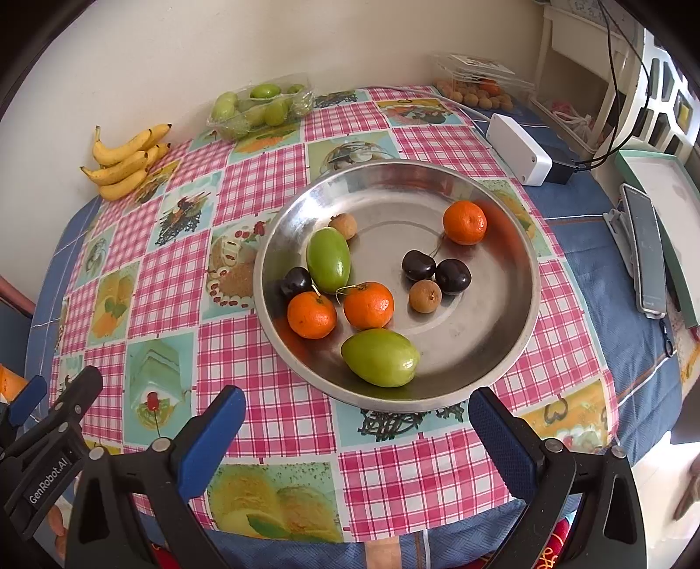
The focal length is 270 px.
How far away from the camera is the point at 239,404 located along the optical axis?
0.095m

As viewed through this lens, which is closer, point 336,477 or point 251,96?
point 336,477

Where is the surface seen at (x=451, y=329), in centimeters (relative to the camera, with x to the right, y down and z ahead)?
(7.7, 1.7, 20.6)

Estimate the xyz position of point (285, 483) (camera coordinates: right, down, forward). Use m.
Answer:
(-0.053, 0.133, 0.168)

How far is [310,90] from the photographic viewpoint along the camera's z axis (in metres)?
0.322

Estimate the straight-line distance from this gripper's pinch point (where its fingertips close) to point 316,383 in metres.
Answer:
0.049

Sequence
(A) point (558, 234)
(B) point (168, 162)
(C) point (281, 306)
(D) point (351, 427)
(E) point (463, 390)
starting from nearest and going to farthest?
(E) point (463, 390) → (D) point (351, 427) → (C) point (281, 306) → (A) point (558, 234) → (B) point (168, 162)

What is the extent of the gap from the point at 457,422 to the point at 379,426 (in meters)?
0.058

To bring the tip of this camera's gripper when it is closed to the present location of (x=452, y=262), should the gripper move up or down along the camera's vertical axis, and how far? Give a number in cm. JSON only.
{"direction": "up", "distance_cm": 7.3}

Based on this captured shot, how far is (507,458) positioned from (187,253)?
345 millimetres

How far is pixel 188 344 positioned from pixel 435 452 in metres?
0.239

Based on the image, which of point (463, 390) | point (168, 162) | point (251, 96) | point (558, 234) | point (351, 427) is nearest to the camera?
point (463, 390)

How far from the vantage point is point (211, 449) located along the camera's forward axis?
2.84 inches

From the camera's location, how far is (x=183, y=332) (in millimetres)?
232

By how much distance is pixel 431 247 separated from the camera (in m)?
0.238

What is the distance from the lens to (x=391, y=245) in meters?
0.244

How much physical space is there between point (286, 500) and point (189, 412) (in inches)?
4.62

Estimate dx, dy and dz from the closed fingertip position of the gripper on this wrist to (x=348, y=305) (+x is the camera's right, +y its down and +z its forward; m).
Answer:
(-0.005, -0.038, 0.064)

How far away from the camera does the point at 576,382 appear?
17.0 centimetres

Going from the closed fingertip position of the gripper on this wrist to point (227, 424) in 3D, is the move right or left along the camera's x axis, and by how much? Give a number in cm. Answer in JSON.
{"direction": "left", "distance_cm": 4.9}

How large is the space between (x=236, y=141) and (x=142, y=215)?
0.670 ft

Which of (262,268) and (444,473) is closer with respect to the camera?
(444,473)

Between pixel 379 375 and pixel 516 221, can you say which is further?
pixel 516 221

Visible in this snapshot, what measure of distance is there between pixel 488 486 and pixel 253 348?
0.223m

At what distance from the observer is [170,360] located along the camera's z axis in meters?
0.222

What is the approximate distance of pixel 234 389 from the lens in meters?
0.095

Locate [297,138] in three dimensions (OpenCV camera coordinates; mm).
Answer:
(-85, -250, 332)
